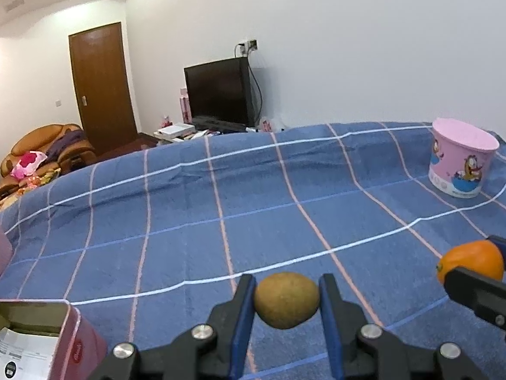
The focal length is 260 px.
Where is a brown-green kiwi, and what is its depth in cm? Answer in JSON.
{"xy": [286, 299], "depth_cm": 10.1}
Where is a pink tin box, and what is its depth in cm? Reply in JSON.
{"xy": [463, 150], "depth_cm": 26.8}
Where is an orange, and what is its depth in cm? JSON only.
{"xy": [480, 256], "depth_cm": 10.7}
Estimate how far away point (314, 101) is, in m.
1.290
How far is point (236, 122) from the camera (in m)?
1.610
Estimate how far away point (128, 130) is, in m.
3.558
